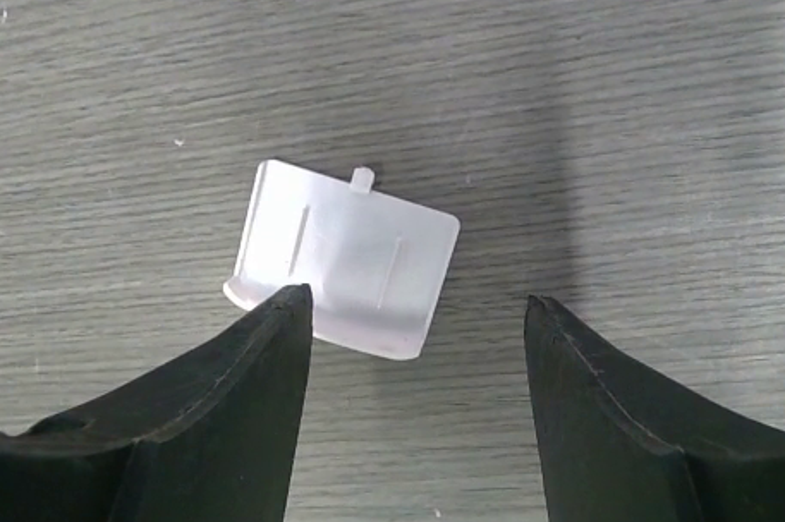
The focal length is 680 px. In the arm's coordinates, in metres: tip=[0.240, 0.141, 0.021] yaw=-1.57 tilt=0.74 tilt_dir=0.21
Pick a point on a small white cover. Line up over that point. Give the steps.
Small white cover: pixel (344, 267)
Going straight down, the gripper lands at: (423, 299)
Offset right in the image ≈ -0.019 m
Offset up in the image ≈ 0.007 m
Image right, in the arm's axes = (cos(yaw), sin(yaw)) = (cos(-1.57), sin(-1.57)) = (0.001, -1.000)
Image up, in the arm's axes = (-sin(yaw), cos(yaw)) = (1.000, 0.001)
Move = offset right · image right + offset up · image up = -0.019 · (0.001, -1.000) + 0.007 · (1.000, 0.001) = (0.007, 0.019) m
New position = tip + move = (0.240, 0.141) + (0.007, 0.019) = (0.247, 0.160) m
Length of the move = √(0.007² + 0.019²) = 0.02025 m
Lined up before the move (within 0.02 m)? 0.02025 ≥ 0.02, so no
